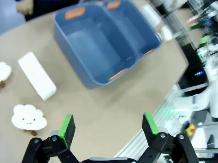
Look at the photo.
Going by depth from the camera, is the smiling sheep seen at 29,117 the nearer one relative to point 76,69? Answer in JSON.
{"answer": true}
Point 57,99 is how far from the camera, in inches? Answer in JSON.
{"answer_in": 14.0}
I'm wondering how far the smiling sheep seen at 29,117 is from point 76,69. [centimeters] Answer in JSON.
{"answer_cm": 20.3}
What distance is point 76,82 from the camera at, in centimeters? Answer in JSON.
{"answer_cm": 39.7}
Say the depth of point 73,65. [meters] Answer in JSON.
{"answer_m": 0.382}
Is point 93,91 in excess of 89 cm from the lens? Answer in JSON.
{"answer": false}
